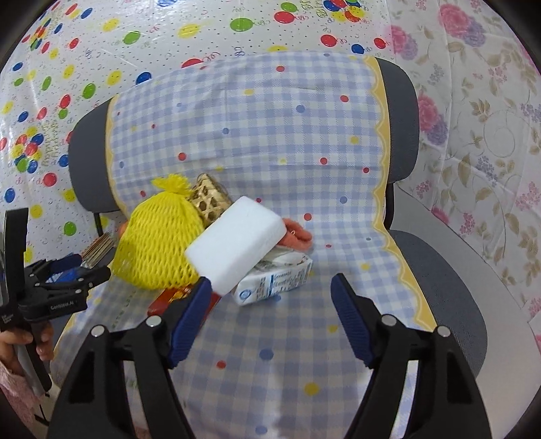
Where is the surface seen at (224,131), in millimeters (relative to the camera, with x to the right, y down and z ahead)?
(-78, -165, 324)

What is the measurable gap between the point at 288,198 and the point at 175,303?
0.32 metres

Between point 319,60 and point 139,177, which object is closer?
point 319,60

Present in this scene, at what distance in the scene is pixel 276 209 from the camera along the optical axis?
1.308ft

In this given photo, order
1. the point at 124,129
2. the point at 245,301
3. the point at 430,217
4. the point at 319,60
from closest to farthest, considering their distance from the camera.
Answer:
the point at 245,301
the point at 319,60
the point at 124,129
the point at 430,217

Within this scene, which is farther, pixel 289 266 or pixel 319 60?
pixel 319 60

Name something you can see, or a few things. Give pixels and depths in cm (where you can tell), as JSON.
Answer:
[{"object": "yellow foam fruit net", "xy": [154, 250]}, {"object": "white foam block", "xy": [236, 244], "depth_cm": 20.9}, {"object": "crushed white carton", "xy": [275, 280], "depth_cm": 24.0}, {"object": "red packet", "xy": [169, 299]}]

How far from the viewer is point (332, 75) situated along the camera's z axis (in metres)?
0.29

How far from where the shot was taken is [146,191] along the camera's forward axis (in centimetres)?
37.1

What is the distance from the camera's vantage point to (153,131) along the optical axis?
0.32 m

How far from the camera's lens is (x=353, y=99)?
0.970 feet

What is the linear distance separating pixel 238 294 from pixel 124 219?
0.52 meters

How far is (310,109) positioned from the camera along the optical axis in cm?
31.0

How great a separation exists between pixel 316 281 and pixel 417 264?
0.17m

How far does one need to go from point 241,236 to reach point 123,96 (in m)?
0.43

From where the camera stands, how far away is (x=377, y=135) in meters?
0.31

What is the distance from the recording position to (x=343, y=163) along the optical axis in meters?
0.34

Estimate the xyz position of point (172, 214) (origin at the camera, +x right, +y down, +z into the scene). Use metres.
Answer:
(-0.133, -0.019, 0.265)
